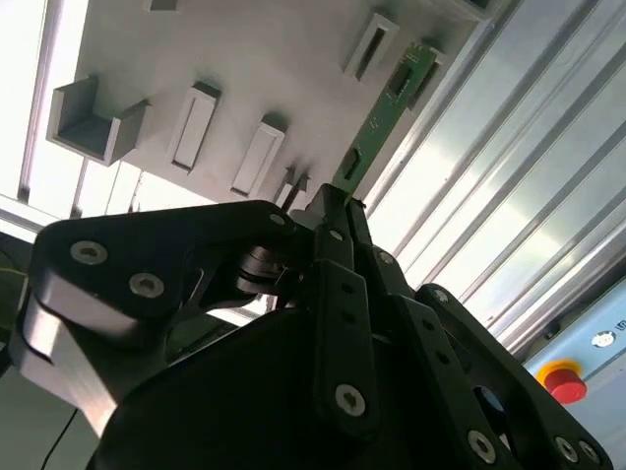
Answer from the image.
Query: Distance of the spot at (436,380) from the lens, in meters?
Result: 0.078
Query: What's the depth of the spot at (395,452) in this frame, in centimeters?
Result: 6.9
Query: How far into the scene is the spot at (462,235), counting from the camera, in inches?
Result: 12.1
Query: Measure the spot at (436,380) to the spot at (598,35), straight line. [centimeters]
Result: 26.1
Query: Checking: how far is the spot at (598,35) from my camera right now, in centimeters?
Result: 23.2
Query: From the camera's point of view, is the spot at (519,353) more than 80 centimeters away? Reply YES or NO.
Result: NO.
